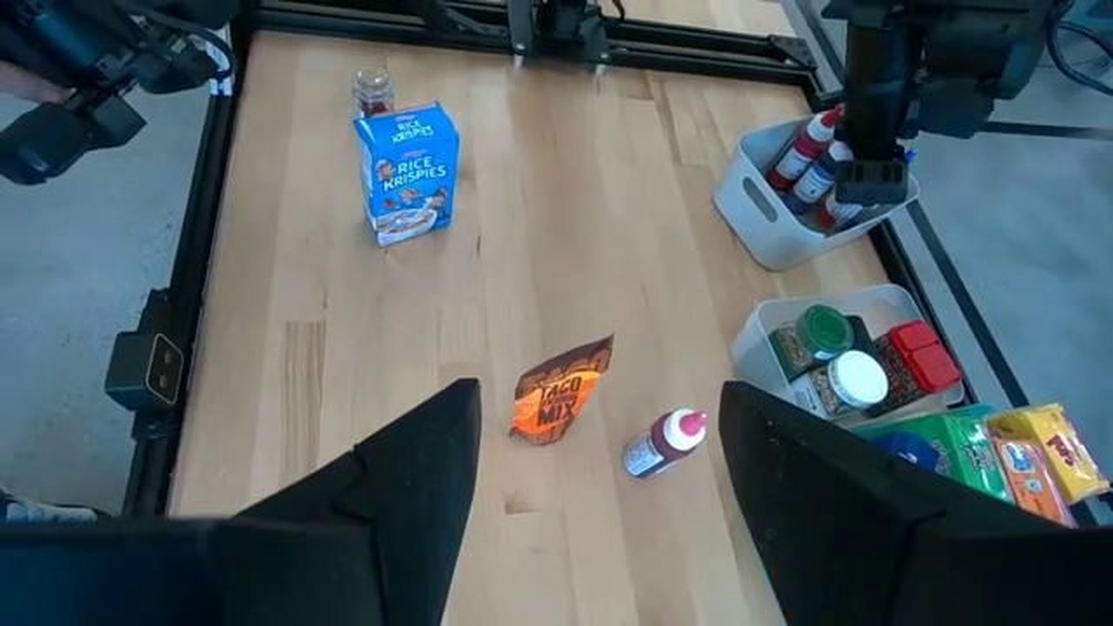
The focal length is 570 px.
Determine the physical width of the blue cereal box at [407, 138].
approx. 8.0 centimetres
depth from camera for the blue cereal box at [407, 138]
approx. 43.9 centimetres
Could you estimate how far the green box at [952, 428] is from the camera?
approx. 42.1 centimetres
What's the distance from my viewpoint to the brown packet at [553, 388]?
approx. 41.2 centimetres
